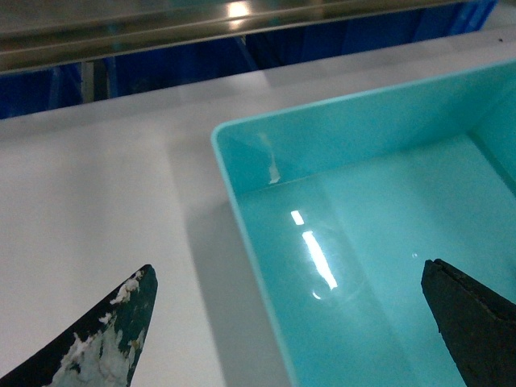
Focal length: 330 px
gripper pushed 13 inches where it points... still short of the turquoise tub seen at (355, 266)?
no
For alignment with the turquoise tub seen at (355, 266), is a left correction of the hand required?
no
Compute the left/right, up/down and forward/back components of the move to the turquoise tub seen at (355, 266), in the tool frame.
right by 3.0 inches, down by 5.1 inches, forward by 5.8 inches
